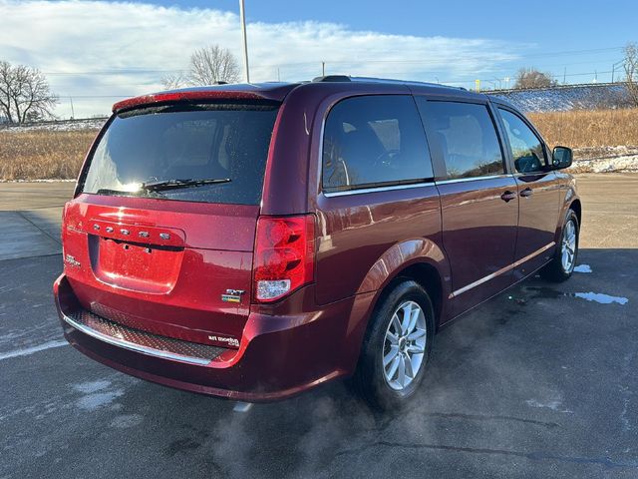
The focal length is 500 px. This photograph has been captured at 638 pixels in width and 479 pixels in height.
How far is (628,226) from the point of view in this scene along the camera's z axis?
801cm

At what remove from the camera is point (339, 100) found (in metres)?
2.59

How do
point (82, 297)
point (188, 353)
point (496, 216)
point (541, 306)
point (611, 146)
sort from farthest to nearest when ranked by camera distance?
point (611, 146) > point (541, 306) > point (496, 216) > point (82, 297) > point (188, 353)

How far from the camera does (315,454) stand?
2557 millimetres

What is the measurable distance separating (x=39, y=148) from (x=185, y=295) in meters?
35.0

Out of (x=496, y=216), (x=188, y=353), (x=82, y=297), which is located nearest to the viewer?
(x=188, y=353)

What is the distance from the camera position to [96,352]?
2734 mm

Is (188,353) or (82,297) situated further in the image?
(82,297)

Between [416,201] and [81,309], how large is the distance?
2067 mm

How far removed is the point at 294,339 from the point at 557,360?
7.46 ft

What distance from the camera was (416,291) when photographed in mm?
2967

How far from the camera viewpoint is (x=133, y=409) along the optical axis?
3031 millimetres

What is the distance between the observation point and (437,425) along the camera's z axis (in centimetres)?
279

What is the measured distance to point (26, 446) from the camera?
2.68 m

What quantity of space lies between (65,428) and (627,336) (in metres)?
4.00

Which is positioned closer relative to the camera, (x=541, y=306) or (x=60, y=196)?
(x=541, y=306)

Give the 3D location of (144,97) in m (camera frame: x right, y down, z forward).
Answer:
(-0.97, -0.79, 2.78)

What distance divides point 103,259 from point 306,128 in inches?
51.5

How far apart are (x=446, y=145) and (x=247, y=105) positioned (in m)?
1.48

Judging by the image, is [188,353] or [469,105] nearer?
[188,353]

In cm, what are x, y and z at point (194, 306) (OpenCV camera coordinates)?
(-58, 31, 233)

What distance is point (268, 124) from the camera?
2354mm

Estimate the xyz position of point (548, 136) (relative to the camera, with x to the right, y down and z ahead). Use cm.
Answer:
(1178, -529, 2573)
